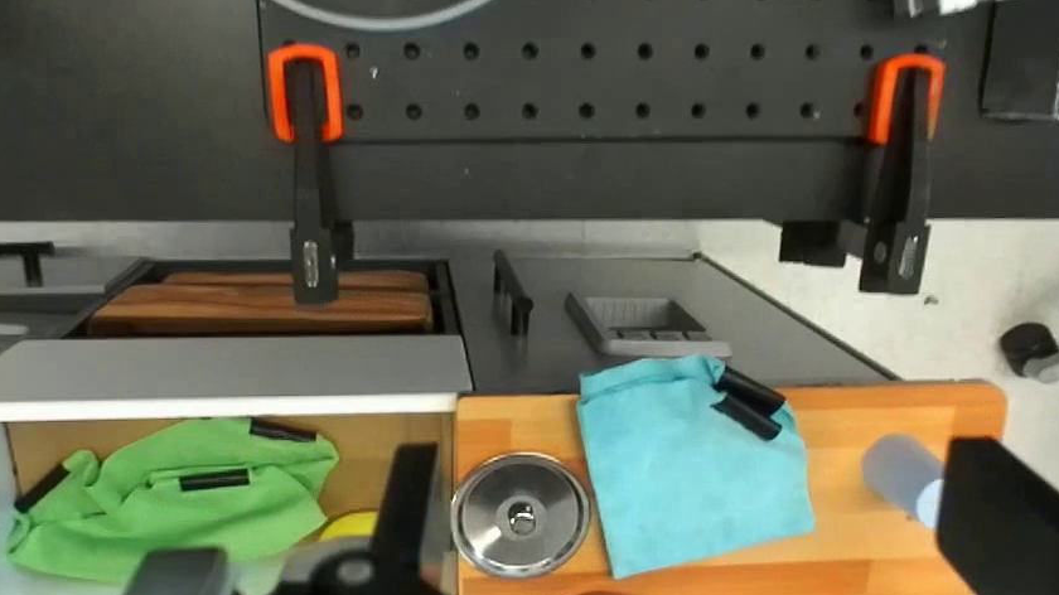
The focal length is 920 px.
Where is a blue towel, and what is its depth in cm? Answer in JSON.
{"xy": [700, 488], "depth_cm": 67.2}
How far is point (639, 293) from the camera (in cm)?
99.5
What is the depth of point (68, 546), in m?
0.699
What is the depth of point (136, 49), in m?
0.399
